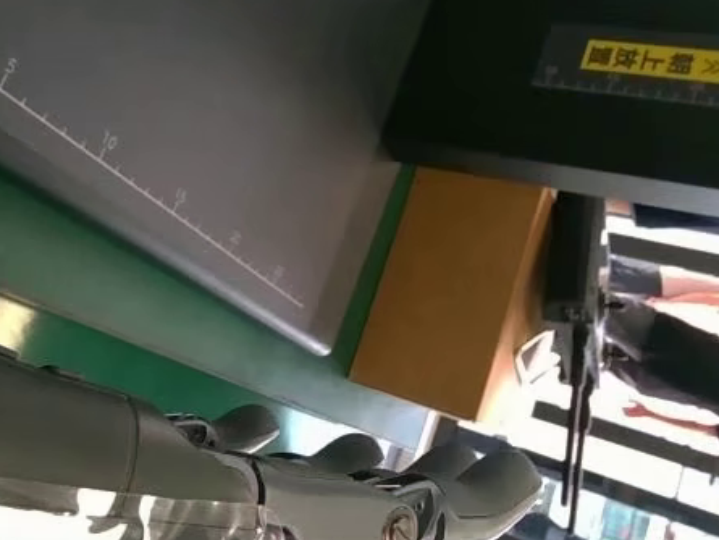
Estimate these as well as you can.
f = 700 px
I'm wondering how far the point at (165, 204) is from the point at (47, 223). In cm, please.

About 5.0 cm.

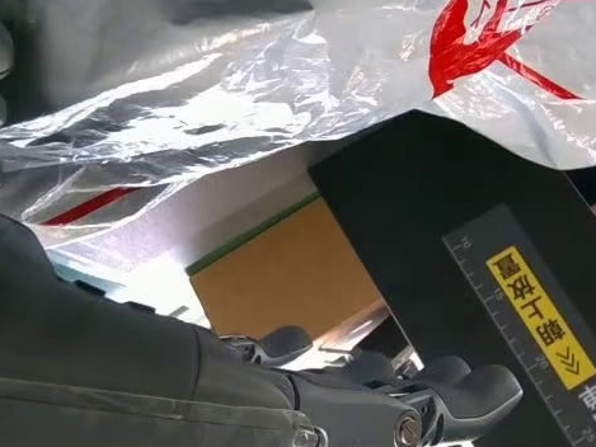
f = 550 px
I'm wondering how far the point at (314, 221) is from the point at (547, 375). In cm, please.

About 26.6 cm.

